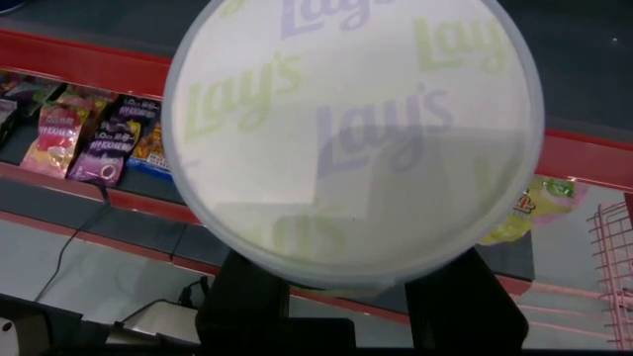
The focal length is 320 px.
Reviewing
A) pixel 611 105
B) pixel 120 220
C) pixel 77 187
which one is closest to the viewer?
pixel 611 105

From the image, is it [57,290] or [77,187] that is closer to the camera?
[77,187]

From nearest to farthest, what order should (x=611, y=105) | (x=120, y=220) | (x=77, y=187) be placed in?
(x=611, y=105) → (x=77, y=187) → (x=120, y=220)

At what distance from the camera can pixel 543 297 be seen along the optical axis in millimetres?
1063

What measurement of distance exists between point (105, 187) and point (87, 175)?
49mm

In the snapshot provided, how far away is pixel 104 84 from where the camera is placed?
0.300 meters

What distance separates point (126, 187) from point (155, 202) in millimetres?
75

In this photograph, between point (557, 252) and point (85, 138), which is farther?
point (557, 252)

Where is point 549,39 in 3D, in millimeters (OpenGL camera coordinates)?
(214, 127, -292)

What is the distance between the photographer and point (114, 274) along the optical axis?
1109mm

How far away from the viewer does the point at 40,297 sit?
1.082 meters

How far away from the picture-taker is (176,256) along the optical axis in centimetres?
104.6

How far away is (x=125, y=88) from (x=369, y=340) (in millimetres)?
1047

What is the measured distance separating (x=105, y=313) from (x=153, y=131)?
0.733 m

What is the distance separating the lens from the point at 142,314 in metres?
0.866

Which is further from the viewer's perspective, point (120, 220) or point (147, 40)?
point (120, 220)

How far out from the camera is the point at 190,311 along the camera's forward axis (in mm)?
879

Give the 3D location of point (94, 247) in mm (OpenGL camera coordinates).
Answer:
(-774, -245, -1142)

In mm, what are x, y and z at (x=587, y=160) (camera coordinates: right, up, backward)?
(216, 14, -255)

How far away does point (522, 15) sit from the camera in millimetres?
308

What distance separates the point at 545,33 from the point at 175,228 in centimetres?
107.0

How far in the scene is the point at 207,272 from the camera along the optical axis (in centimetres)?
107.6

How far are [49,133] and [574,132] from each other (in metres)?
0.931
